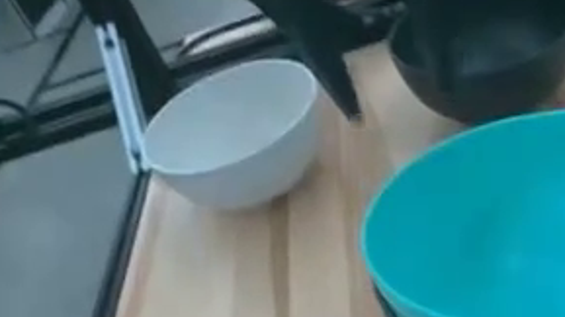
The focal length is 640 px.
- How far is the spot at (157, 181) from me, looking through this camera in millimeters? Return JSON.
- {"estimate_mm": 626}
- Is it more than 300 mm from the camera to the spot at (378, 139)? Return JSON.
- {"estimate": true}
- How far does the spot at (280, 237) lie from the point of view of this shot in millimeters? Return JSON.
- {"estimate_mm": 494}
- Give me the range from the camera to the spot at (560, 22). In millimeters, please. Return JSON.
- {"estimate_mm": 491}
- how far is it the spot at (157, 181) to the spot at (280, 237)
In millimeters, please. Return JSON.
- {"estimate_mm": 179}
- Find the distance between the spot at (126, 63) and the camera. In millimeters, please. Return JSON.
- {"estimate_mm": 677}
